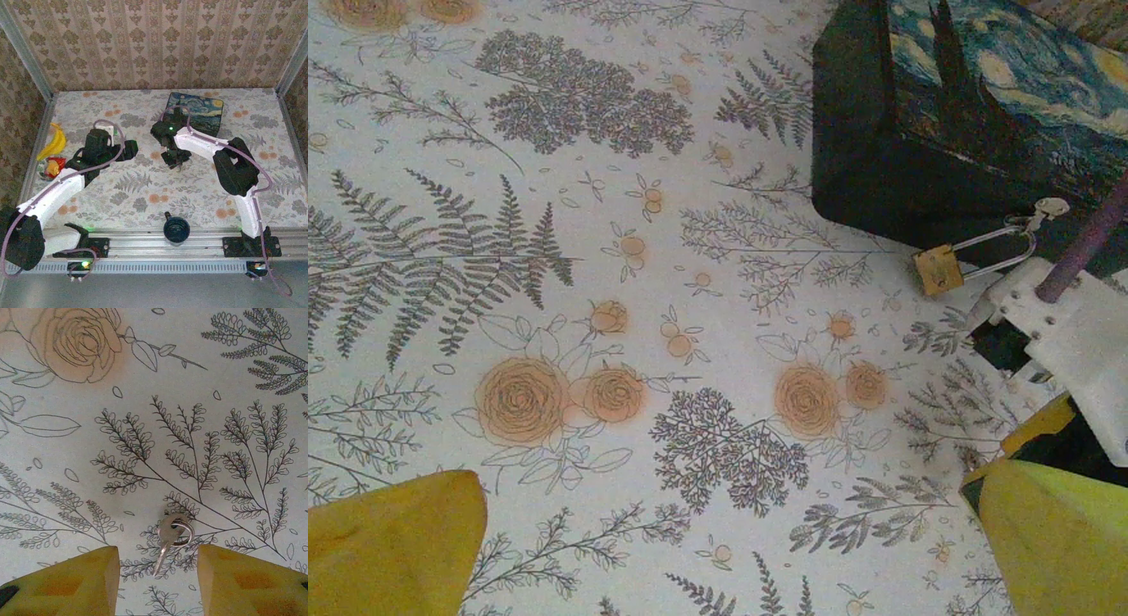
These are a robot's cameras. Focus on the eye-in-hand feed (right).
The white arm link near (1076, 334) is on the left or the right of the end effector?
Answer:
Right.
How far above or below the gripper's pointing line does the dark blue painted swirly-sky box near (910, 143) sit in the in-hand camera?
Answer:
0.036 m up.
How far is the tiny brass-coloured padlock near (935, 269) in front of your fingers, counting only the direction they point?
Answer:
0.236 m.
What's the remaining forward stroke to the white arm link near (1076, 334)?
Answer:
0.097 m.
